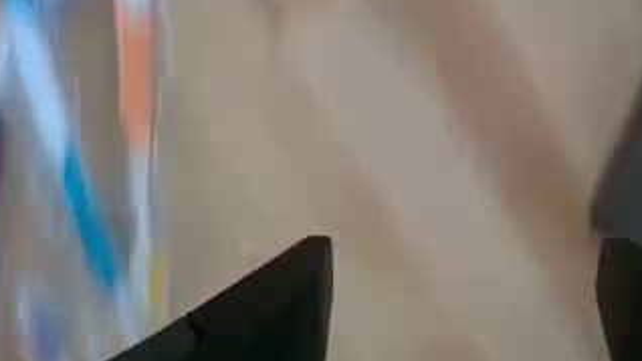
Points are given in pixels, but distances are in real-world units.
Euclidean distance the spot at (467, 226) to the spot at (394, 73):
3.0 inches
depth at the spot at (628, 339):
3.5 inches
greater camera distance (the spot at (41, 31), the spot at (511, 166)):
The spot at (511, 166)
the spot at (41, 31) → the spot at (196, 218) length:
3.4 inches
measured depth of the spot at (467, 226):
11.3 inches
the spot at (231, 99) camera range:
10.1 inches
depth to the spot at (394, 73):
10.5 inches
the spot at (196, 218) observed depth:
10.4 inches
